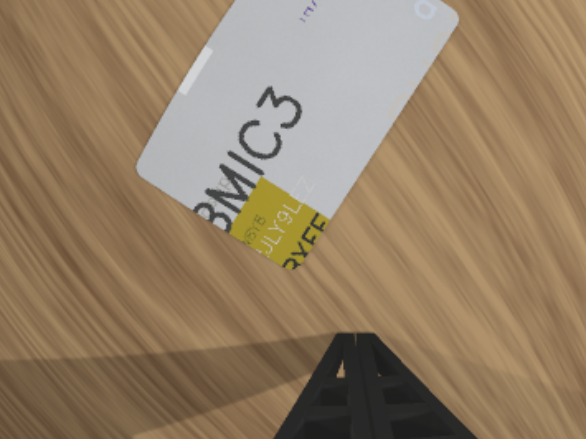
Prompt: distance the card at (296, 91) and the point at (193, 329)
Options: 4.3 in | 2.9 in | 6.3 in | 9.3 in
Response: 2.9 in

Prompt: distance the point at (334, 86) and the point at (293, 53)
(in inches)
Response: 0.6 in

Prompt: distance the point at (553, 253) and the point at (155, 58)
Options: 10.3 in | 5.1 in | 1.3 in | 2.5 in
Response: 5.1 in

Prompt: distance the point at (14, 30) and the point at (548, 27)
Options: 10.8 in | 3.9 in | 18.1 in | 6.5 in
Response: 6.5 in

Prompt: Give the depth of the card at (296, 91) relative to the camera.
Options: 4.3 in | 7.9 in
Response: 4.3 in

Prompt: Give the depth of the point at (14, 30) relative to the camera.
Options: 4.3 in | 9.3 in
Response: 4.3 in

